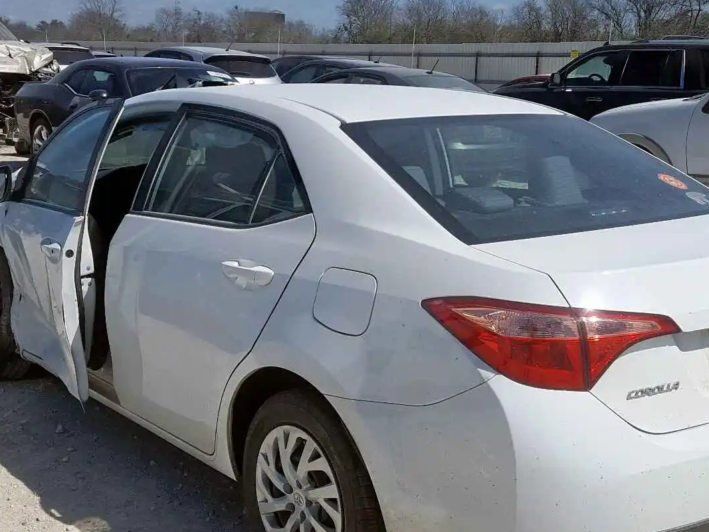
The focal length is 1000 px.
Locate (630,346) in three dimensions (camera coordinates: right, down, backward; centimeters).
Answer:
(73, 21, -261)

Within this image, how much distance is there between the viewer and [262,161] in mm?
3562

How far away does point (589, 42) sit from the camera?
35917mm

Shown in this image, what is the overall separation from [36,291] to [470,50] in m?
35.4

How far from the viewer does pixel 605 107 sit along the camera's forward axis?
12741mm

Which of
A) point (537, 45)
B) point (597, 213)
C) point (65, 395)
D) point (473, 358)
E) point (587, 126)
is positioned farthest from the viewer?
point (537, 45)

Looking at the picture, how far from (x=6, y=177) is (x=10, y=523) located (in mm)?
1966

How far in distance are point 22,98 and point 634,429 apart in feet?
45.3

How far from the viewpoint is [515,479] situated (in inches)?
101

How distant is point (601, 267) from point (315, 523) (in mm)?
1225

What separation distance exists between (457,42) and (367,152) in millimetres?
53670

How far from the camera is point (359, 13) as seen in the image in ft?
203

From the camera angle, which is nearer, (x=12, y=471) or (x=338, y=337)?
(x=338, y=337)

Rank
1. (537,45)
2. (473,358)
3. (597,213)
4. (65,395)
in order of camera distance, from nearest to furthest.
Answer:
(473,358) → (597,213) → (65,395) → (537,45)

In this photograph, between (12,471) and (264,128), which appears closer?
(264,128)

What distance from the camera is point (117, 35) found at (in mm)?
71719

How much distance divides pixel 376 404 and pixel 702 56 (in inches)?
418

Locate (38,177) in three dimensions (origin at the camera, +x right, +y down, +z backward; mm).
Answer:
(-1569, -439, -4999)

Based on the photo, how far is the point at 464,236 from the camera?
2.89 m

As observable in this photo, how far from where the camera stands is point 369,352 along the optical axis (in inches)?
112

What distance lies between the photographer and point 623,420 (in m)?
2.61

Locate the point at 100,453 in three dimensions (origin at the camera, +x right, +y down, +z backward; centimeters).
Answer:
(-115, 85, -452)

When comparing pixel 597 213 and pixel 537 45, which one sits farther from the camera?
pixel 537 45
